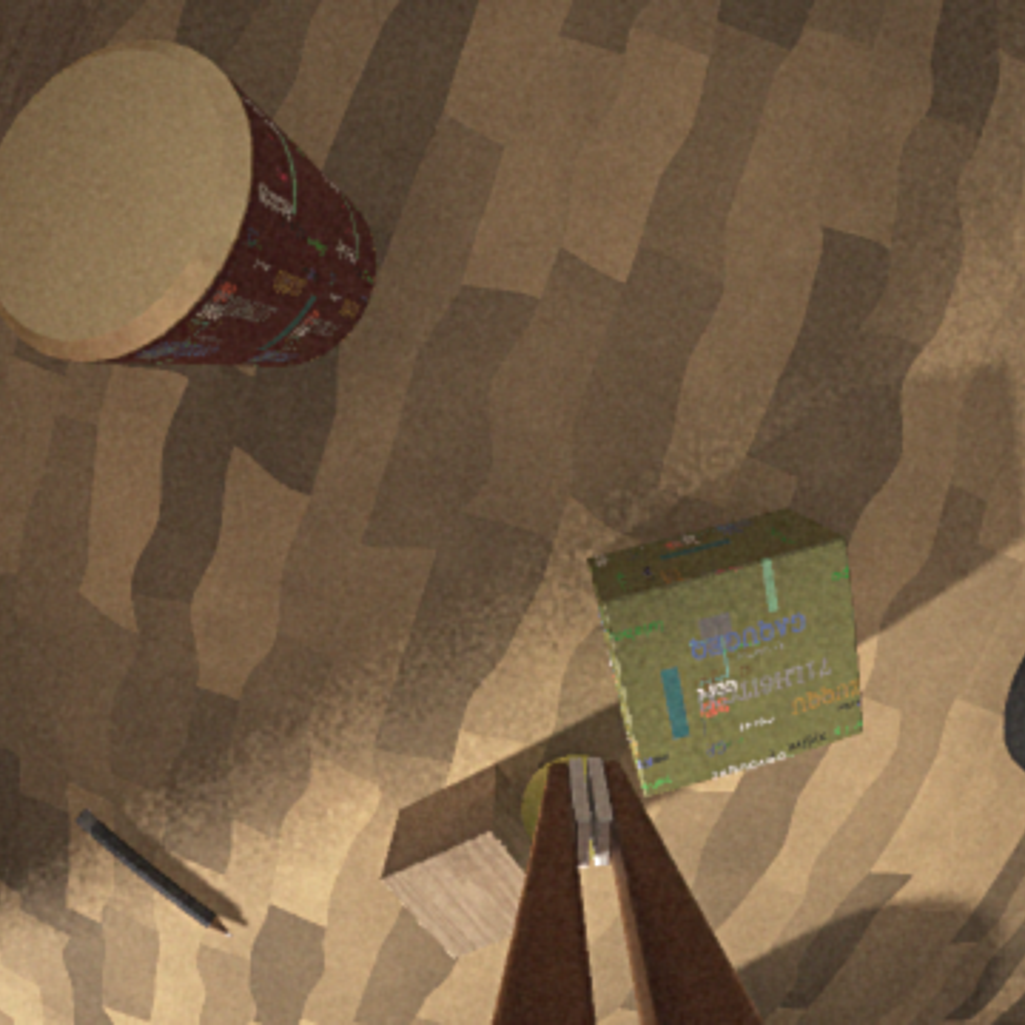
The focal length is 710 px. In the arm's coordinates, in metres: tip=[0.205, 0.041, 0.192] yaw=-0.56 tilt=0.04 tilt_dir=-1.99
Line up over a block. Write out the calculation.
Block: at (462, 861)
Spot straight below the gripper: (551, 569)
Offset right in the image ≈ -0.031 m
Offset up in the image ≈ -0.089 m
Image right, in the arm's axes = (cos(yaw), sin(yaw)) = (cos(-0.56), sin(-0.56)) = (0.847, -0.531)
Image up, in the arm's axes = (-sin(yaw), cos(yaw)) = (0.531, 0.847)
Move = offset right × image right + offset up × image up = -0.031 × (0.847, -0.531) + (-0.089) × (0.531, 0.847) = (-0.074, -0.059) m
Goal = tip + move = (0.205, 0.041) + (-0.074, -0.059) = (0.131, -0.018) m
Distance to move = √((-0.074)² + (-0.059)²) = 0.095 m
Lined up before the move (within 0.02 m)? 0.095 ≥ 0.02, so no
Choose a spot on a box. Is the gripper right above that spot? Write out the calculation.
Box: at (730, 647)
Spot straight below the gripper: (551, 569)
Offset right in the image ≈ 0.050 m
Offset up in the image ≈ -0.012 m
Image right, in the arm's axes = (cos(yaw), sin(yaw)) = (cos(-0.56), sin(-0.56)) = (0.847, -0.531)
Image up, in the arm's axes = (-sin(yaw), cos(yaw)) = (0.531, 0.847)
Move = offset right × image right + offset up × image up = 0.050 × (0.847, -0.531) + (-0.012) × (0.531, 0.847) = (0.036, -0.037) m
Goal = tip + move = (0.205, 0.041) + (0.036, -0.037) = (0.241, 0.004) m
Distance to move = √(0.036² + (-0.037)²) = 0.052 m
Lined up (within 0.02 m)? 0.052 ≥ 0.02, so no
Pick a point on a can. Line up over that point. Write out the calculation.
Can: at (166, 223)
Spot straight below the gripper: (551, 569)
Offset right in the image ≈ -0.071 m
Offset up in the image ≈ 0.095 m
Image right, in the arm's axes = (cos(yaw), sin(yaw)) = (cos(-0.56), sin(-0.56)) = (0.847, -0.531)
Image up, in the arm's axes = (-sin(yaw), cos(yaw)) = (0.531, 0.847)
Move = offset right × image right + offset up × image up = -0.071 × (0.847, -0.531) + 0.095 × (0.531, 0.847) = (-0.010, 0.118) m
Goal = tip + move = (0.205, 0.041) + (-0.010, 0.118) = (0.195, 0.159) m
Distance to move = √((-0.010)² + 0.118²) = 0.118 m
Lined up before the move (within 0.02 m)? 0.118 ≥ 0.02, so no
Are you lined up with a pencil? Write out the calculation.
Pencil: at (149, 872)
Spot straight below the gripper: (551, 569)
Offset right in the image ≈ -0.182 m
Offset up in the image ≈ -0.143 m
Image right, in the arm's axes = (cos(yaw), sin(yaw)) = (cos(-0.56), sin(-0.56)) = (0.847, -0.531)
Image up, in the arm's axes = (-sin(yaw), cos(yaw)) = (0.531, 0.847)
Move = offset right × image right + offset up × image up = -0.182 × (0.847, -0.531) + (-0.143) × (0.531, 0.847) = (-0.230, -0.024) m
Goal = tip + move = (0.205, 0.041) + (-0.230, -0.024) = (-0.025, 0.017) m
Distance to move = √((-0.230)² + (-0.024)²) = 0.231 m
Lined up (within 0.02 m)? 0.231 ≥ 0.02, so no
